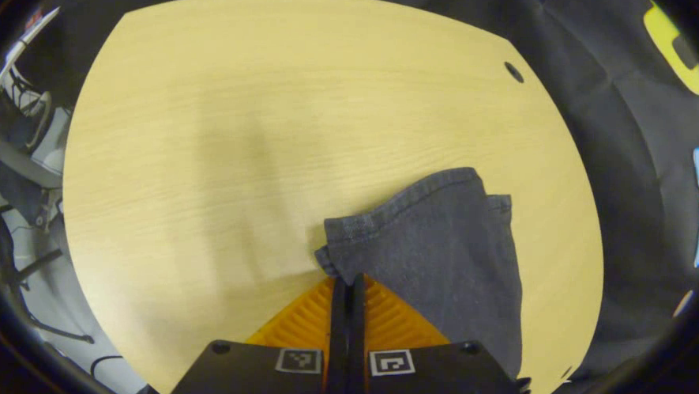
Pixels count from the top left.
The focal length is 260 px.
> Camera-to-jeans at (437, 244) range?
The jeans at (437, 244) sit about 16.7 cm away.
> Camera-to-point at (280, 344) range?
The point at (280, 344) sits about 7.2 cm away.
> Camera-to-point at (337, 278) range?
The point at (337, 278) sits about 13.1 cm away.
